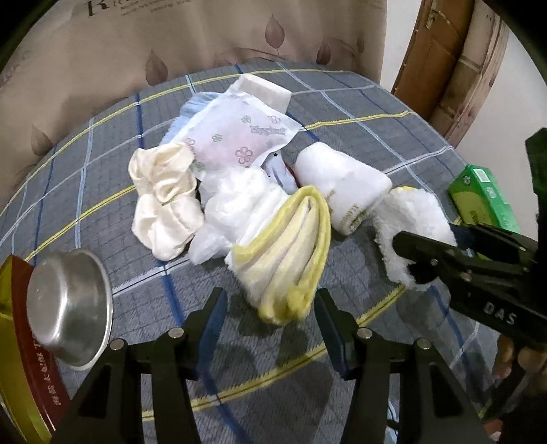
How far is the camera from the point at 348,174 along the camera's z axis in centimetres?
15.5

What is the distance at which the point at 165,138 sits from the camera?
0.584 feet

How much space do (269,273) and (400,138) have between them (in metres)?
0.316

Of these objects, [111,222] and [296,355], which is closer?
[296,355]

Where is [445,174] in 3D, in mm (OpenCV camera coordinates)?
(277, -97, 235)

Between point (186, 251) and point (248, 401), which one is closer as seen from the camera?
point (248, 401)

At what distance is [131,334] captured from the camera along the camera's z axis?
0.127 meters

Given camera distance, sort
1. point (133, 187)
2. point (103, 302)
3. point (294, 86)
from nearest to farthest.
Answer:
1. point (103, 302)
2. point (133, 187)
3. point (294, 86)

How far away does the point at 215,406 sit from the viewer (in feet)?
0.355

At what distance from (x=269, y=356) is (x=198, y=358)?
79 mm

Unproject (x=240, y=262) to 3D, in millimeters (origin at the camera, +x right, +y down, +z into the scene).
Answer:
(-16, 14, 110)

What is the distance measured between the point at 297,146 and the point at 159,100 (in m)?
0.266

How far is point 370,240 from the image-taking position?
17.3 centimetres

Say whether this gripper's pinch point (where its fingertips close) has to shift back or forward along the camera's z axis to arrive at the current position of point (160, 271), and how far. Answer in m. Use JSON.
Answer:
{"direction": "forward", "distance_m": 0.023}

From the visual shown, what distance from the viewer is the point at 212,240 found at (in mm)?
135

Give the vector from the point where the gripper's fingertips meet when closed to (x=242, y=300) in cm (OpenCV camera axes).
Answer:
(-1.9, 1.3, 1.7)

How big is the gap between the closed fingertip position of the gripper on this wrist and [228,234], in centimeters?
4.4

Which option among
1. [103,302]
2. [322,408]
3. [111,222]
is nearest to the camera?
[322,408]

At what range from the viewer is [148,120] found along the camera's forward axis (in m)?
0.253

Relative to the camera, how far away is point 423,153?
0.252 m

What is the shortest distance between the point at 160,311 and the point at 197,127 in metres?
0.156

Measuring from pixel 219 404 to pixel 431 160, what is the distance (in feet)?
1.324

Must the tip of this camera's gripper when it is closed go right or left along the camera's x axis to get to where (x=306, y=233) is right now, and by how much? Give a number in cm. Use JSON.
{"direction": "right", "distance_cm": 2.0}

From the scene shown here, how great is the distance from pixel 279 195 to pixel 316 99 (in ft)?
0.885

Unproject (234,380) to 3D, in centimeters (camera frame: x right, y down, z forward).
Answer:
(-2.5, 10.1, 11.9)

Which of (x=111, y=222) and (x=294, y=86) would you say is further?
(x=294, y=86)

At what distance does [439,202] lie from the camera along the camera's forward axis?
205mm
